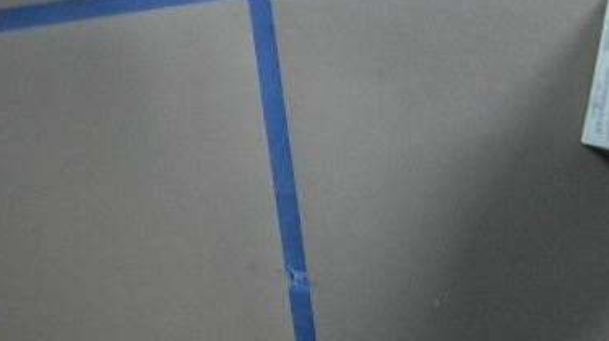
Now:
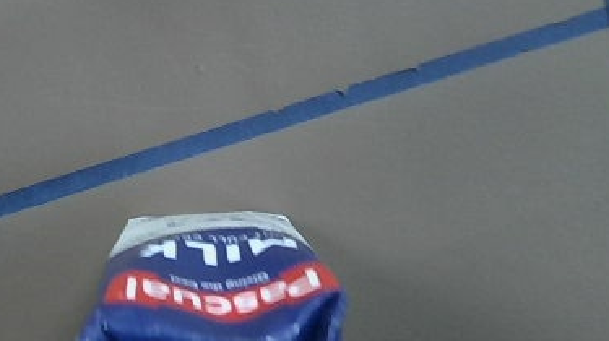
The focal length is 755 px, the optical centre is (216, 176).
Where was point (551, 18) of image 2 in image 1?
out of view
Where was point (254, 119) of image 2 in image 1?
out of view
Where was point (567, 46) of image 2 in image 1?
out of view
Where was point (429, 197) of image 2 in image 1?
out of view
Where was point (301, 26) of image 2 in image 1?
out of view
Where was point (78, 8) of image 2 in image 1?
out of view
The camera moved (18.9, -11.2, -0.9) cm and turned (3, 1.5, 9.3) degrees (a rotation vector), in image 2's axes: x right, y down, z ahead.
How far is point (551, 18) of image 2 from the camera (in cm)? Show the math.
Match in image 1: out of view, so can't triangulate
Estimated depth ≈ 34.8 cm
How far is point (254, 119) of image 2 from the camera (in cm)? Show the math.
Match in image 1: out of view, so can't triangulate
Estimated depth ≈ 34.6 cm
